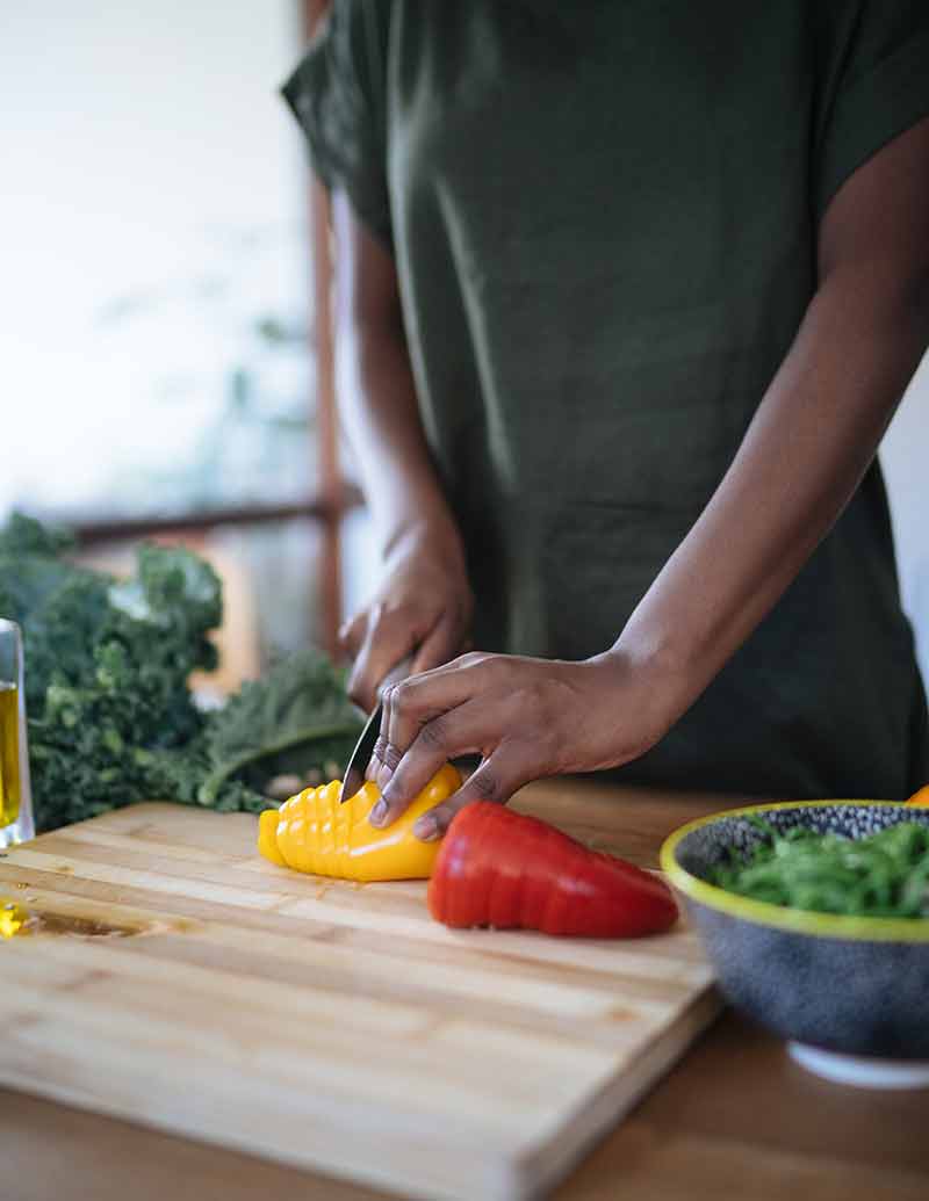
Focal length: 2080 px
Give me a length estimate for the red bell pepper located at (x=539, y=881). Approximately 106 millimeters.
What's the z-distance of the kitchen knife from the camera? Approximately 1012 millimeters.
